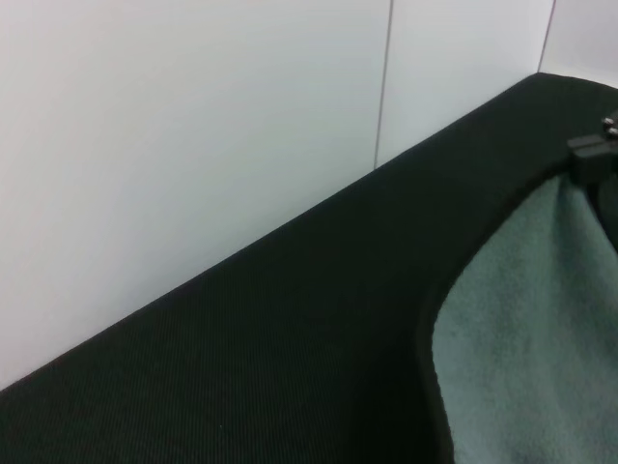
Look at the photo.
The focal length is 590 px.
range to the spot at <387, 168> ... 56 cm.
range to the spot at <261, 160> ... 43 cm.
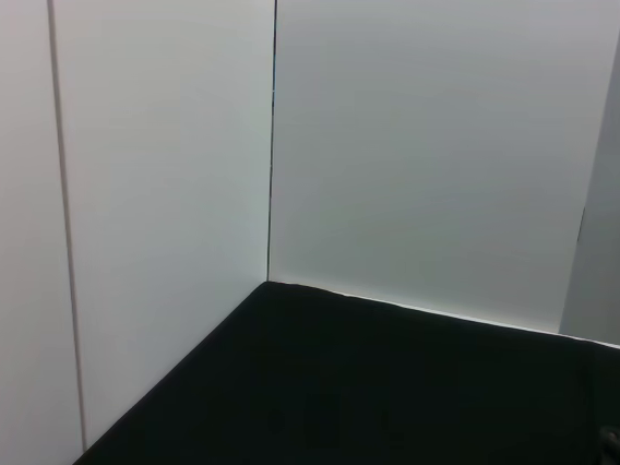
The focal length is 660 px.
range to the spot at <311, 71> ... 83 cm.
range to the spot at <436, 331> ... 83 cm.
